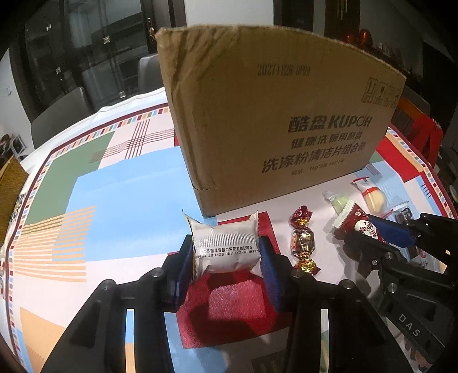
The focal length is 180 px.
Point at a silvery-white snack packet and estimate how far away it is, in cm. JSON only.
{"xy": [229, 255], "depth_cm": 9.9}
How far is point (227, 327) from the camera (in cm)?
10.5
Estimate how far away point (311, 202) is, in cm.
16.6
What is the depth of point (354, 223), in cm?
11.4
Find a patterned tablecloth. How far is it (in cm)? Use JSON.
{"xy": [114, 186], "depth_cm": 19.6}
